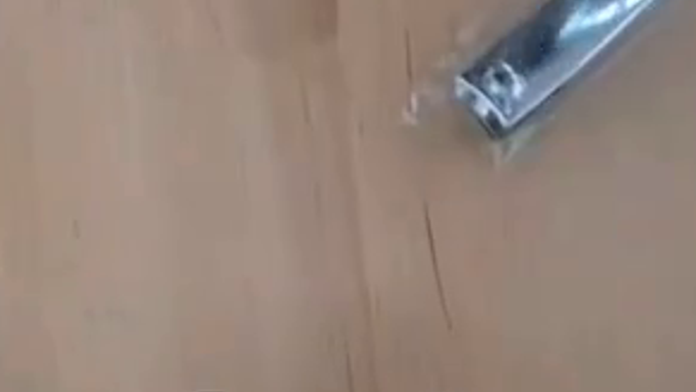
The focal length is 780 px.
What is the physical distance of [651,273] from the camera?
0.155 m

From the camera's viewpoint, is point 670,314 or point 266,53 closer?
point 670,314

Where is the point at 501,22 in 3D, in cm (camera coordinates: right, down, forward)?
(3.1, -3.5, 17.0)

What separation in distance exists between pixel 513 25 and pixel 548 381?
73 mm

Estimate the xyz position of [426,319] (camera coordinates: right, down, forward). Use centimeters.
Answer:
(1.5, 2.5, 15.6)

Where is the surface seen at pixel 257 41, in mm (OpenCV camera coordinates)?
(-20, -33, 174)

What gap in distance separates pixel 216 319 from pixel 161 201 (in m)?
0.029

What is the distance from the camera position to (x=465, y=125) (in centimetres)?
16.5

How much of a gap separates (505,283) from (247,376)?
2.17 inches

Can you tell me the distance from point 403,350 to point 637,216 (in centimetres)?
5.2

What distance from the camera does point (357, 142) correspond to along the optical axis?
6.55 inches

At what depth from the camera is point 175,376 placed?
157 millimetres

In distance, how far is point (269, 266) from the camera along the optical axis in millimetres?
161

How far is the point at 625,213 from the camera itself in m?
0.158

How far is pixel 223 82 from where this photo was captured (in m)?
0.172

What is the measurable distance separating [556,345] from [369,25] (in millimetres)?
77

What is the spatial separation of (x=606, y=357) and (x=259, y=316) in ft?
0.224

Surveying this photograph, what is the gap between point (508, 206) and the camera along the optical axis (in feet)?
0.526

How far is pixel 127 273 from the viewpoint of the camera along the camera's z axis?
0.163 metres
